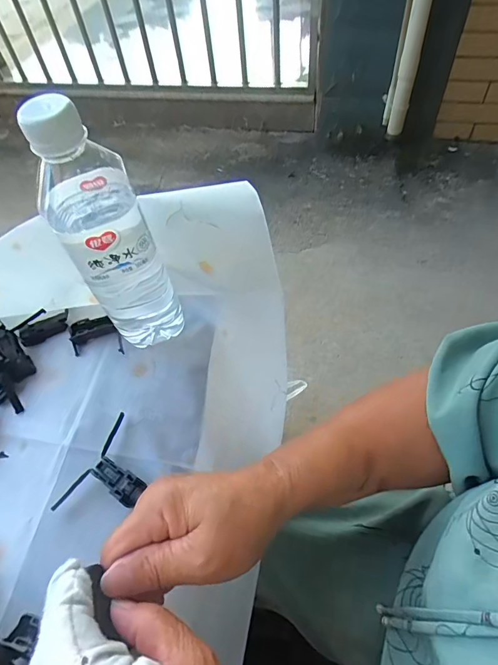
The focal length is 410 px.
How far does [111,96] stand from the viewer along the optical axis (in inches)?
62.98

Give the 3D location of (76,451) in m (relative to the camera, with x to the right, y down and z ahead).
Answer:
(-0.143, 0.098, 0.336)

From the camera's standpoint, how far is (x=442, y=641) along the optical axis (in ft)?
0.718

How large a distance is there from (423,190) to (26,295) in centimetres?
123.4

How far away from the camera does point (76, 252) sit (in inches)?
10.95

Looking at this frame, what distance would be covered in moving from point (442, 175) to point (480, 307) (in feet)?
1.641

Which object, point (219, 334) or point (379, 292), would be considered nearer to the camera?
point (219, 334)

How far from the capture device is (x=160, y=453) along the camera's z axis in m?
0.328

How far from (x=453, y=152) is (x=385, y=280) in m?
0.617

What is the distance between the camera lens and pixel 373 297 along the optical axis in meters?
1.058

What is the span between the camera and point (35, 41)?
1.548 metres

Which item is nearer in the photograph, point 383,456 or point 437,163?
point 383,456

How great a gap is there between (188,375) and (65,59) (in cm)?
172.5

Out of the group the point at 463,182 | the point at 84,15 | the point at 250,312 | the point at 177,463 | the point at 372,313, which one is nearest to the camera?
the point at 177,463

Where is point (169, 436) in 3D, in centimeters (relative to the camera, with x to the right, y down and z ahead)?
(-6.5, 8.6, 33.6)

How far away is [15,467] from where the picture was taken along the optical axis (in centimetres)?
33.3

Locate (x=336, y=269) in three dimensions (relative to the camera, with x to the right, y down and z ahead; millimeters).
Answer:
(245, -176, 1135)

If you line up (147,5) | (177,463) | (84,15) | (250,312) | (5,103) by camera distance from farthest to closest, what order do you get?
1. (147,5)
2. (5,103)
3. (84,15)
4. (250,312)
5. (177,463)

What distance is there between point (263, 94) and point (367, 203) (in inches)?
23.66

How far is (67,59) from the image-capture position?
1.552 metres

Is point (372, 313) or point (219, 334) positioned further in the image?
point (372, 313)

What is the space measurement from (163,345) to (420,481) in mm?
247

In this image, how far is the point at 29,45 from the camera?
156.1cm
